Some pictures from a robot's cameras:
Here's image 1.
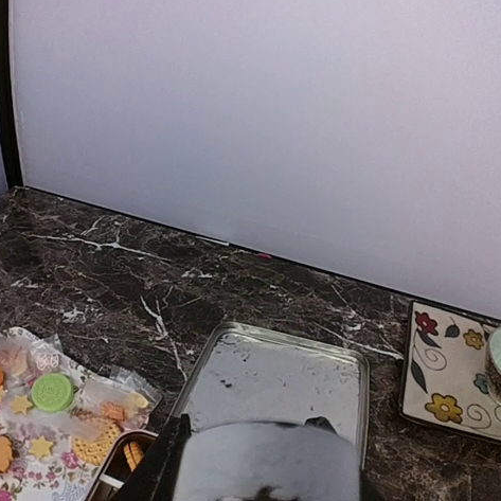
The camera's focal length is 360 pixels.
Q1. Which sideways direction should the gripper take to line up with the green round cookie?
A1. Left.

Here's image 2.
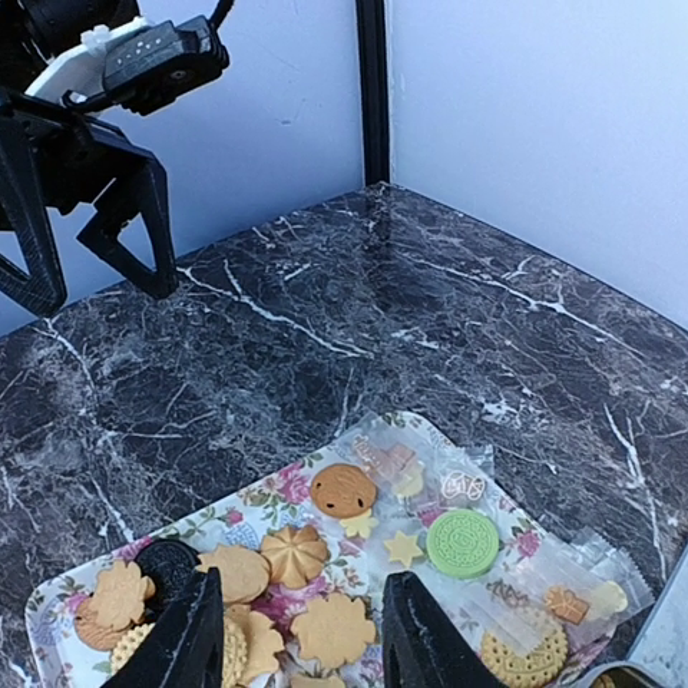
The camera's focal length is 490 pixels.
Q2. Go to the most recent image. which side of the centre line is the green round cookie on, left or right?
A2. Right.

